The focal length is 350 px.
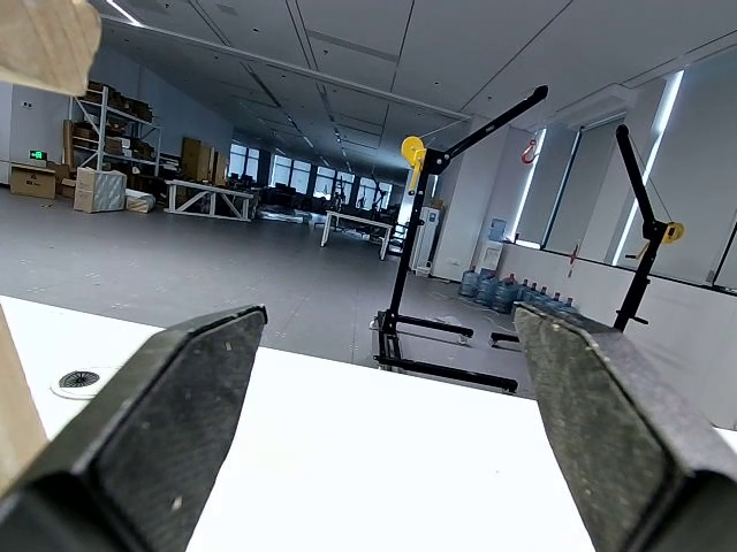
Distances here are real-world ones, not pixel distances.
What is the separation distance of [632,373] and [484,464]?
11.95 inches

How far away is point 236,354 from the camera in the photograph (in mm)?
85

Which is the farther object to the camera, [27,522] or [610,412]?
[610,412]

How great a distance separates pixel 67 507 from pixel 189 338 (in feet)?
0.100

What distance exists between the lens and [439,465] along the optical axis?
1.006 feet

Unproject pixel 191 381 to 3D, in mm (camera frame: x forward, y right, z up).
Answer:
(66, -35, -17)

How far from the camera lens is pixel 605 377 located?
0.061m

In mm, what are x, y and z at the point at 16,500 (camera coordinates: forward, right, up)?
(38, -41, -23)

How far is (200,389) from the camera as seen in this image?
6.8cm

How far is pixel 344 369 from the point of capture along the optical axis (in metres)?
0.434

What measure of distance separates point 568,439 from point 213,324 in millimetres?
78

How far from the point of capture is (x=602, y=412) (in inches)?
2.41

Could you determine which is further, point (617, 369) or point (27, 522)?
point (617, 369)

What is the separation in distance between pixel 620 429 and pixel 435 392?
0.387 m

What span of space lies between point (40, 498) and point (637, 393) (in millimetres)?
83

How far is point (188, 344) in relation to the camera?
0.065 m

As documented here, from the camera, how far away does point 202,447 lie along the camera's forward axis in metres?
0.069

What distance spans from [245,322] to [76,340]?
0.402 m

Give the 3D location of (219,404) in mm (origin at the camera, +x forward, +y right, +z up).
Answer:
(76, -35, -24)

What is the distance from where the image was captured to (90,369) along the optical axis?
1.076 ft
